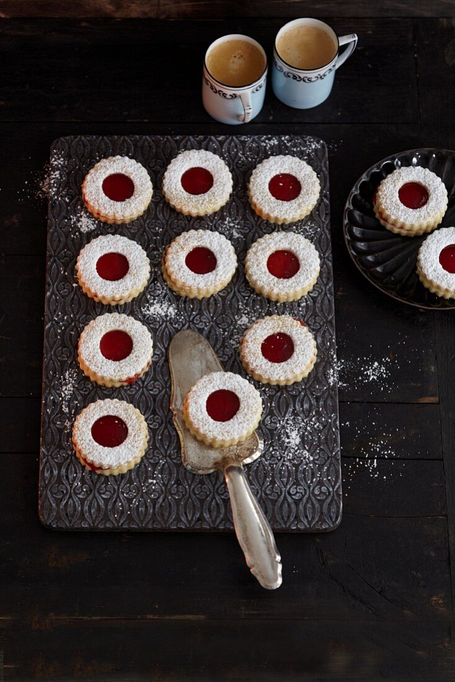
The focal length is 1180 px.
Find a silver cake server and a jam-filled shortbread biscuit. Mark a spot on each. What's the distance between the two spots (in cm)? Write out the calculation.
Silver cake server: pixel (224, 458), depth ≈ 92.6 cm
Jam-filled shortbread biscuit: pixel (222, 409), depth ≈ 93.1 cm
Difference across the image ≈ 3.8 cm
Depth difference = 93.1 − 92.6 = 0.5 cm
Straight-line distance = √(difference across the image² + depth difference²) = √(3.8² + 0.5²) = 3.8 cm
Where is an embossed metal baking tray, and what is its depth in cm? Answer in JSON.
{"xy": [219, 318], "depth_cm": 97.0}
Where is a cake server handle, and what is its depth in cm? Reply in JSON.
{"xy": [252, 530], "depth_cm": 86.6}
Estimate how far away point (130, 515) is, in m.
0.92
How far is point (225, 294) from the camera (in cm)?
97.7
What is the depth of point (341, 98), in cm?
105.4
